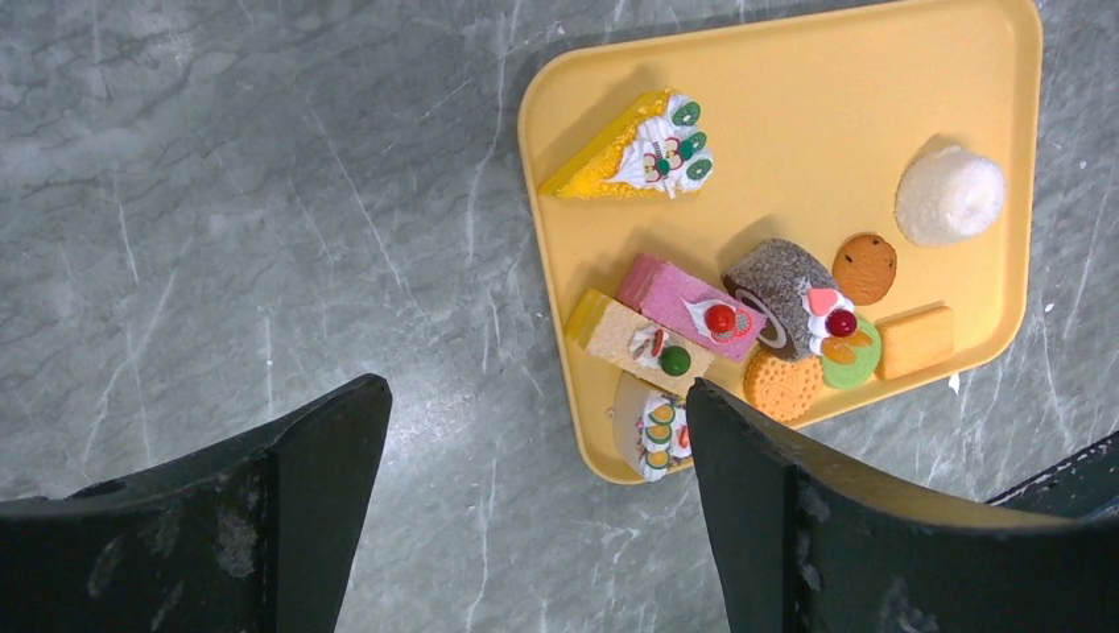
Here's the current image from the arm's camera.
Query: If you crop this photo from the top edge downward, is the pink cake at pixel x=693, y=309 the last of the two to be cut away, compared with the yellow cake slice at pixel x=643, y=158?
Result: Yes
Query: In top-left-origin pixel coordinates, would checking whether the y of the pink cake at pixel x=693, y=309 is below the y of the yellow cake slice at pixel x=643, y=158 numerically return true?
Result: No
